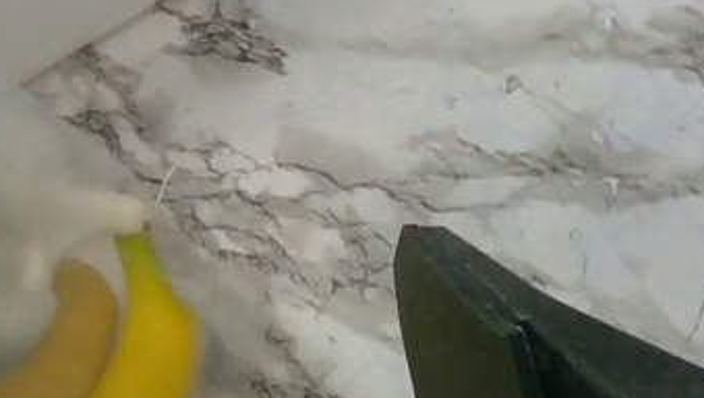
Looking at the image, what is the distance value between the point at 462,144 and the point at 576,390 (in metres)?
0.284

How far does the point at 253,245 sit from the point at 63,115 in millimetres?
145

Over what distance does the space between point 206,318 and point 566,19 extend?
0.191 metres

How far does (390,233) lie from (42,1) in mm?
201

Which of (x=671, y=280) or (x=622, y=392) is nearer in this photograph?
(x=622, y=392)

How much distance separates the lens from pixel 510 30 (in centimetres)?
37.8

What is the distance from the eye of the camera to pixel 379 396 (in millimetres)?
338

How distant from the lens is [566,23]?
14.56 inches

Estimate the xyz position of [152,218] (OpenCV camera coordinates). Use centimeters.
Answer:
(-9.3, 0.9, 40.7)

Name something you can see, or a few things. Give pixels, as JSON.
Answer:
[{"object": "yellow banana", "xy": [145, 357]}]

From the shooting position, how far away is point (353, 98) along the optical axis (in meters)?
0.394

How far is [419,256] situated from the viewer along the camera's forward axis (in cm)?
14.2

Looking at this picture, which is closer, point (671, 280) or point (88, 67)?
point (671, 280)

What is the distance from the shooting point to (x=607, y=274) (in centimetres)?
32.6

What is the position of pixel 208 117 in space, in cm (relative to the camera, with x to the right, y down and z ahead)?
(-6.9, -3.9, 42.0)

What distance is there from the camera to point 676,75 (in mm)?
346

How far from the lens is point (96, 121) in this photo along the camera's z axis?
44.5 centimetres

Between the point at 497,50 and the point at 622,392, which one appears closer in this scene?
the point at 622,392
